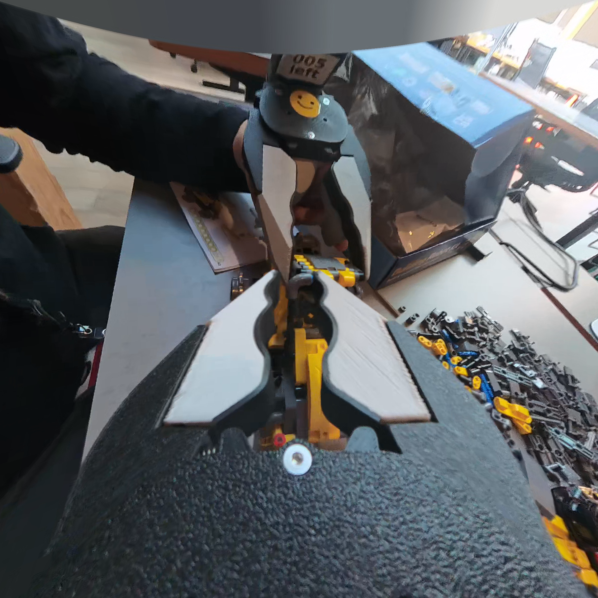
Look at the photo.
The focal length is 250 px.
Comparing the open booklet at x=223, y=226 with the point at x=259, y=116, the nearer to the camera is the point at x=259, y=116.
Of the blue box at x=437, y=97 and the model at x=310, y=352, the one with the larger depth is the blue box.
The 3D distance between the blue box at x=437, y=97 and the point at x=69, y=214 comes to 111.4 cm.
